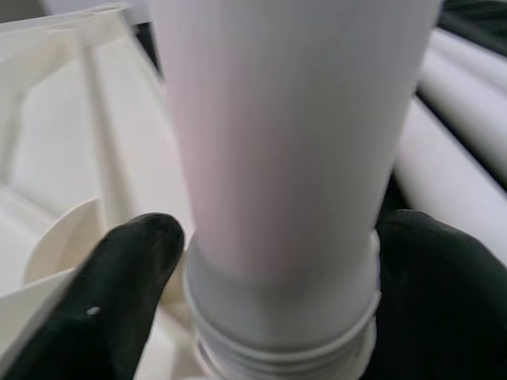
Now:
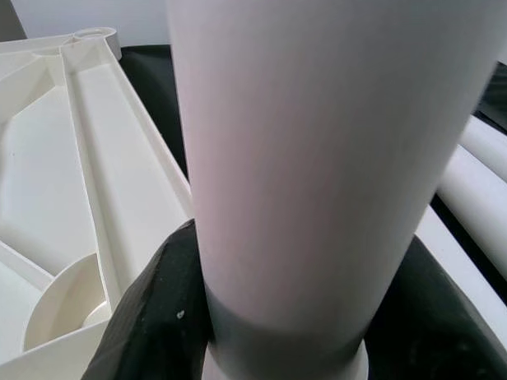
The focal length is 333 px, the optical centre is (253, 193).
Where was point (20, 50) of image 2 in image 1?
[37, 27]
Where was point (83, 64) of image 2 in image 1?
[98, 39]
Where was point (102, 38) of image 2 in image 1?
[115, 12]
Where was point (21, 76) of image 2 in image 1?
[38, 50]
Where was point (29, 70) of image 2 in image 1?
[45, 45]
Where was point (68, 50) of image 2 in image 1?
[82, 25]
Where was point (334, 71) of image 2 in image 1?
out of view
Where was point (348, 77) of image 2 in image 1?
out of view
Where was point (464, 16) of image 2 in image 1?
out of view
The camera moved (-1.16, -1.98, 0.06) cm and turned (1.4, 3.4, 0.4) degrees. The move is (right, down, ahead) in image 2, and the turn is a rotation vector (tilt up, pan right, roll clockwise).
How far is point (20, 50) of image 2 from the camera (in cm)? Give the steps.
In image 1: (37, 27)
Lens distortion: small
With the camera's turn undone = (37, 27) rotated by (-1.4, -3.4, -0.4) degrees = (9, 32)
Disparity in y = 32 - 50 = -18 px
Pixels from centre = 32 - 193 = -161 px
Depth = (focal length * move down - pixels from centre * move ahead) / disparity = (333 * (-1.98) - (-161) * 0.06) / (-18) = (-659.34 - (-9.66)) / (-18) = -649.68 / (-18) = 36.1 cm
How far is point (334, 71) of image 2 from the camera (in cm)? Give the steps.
In image 1: out of view, so can't triangulate
Depth by eye ≈ 4.1 cm
